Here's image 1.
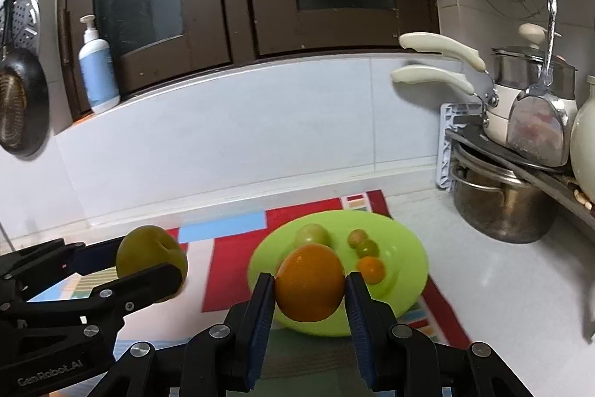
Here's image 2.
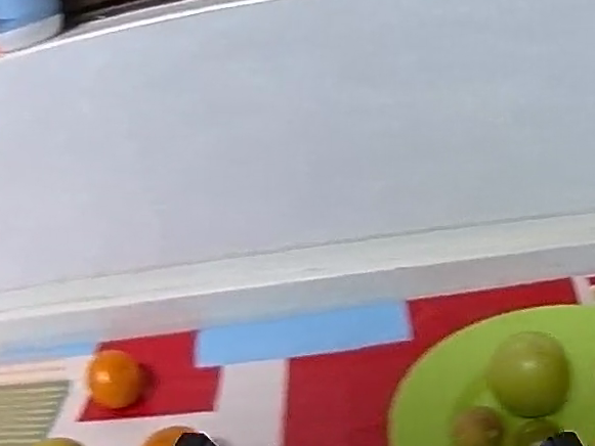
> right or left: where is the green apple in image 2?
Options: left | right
right
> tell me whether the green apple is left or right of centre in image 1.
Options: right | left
left
